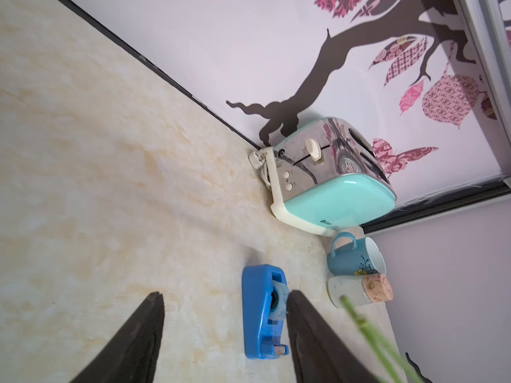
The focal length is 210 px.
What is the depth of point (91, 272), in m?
0.232
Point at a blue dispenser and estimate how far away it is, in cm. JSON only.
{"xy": [262, 299], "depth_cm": 31.2}
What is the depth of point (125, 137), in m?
0.326
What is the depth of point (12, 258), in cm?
19.9
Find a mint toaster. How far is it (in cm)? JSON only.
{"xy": [324, 176], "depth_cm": 39.9}
